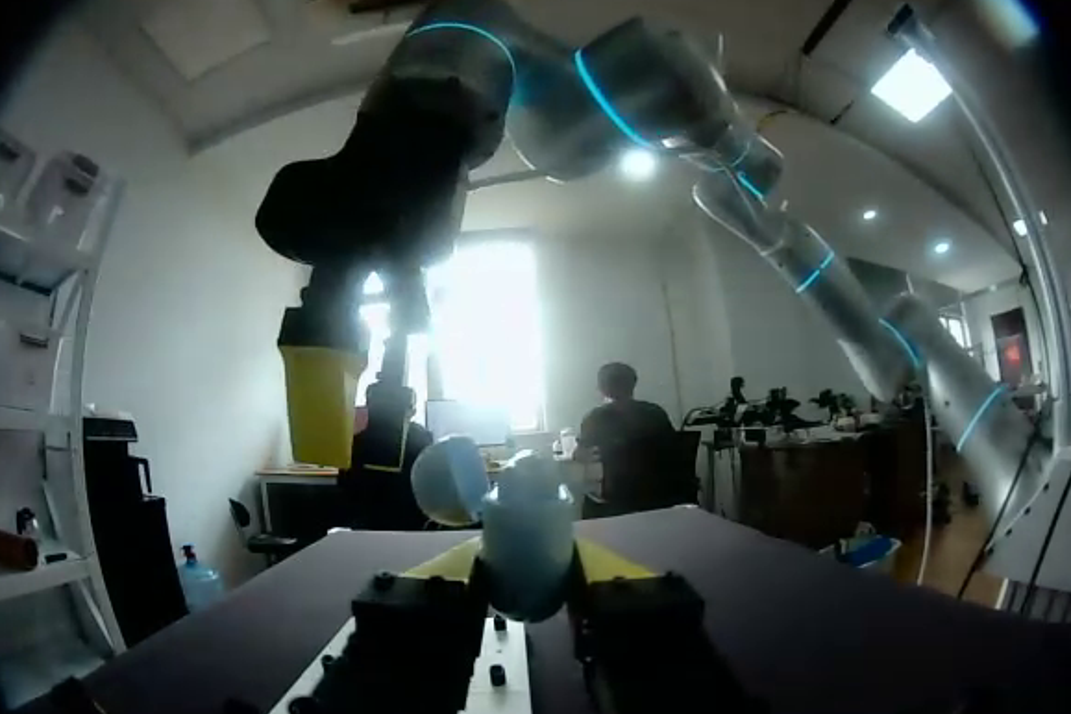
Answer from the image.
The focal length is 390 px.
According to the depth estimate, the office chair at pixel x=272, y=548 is 1.471 m from the camera.
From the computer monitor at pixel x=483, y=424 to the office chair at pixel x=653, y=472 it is 1.218 m.
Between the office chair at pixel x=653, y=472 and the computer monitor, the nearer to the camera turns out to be the office chair.
